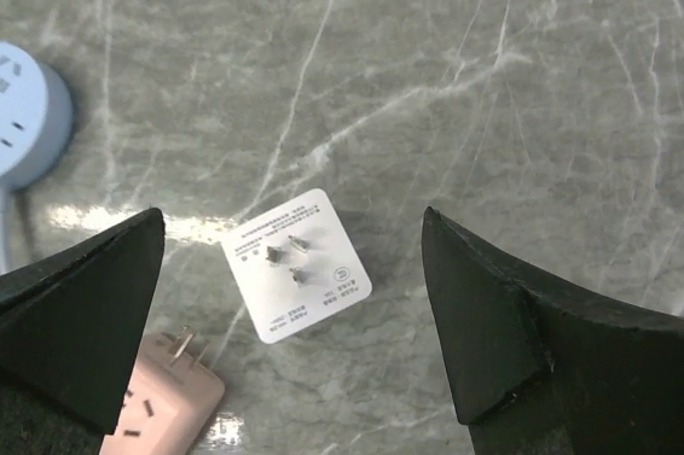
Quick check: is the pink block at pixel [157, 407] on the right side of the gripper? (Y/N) N
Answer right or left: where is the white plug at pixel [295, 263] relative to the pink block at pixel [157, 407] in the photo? right
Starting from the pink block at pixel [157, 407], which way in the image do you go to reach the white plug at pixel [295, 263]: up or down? up
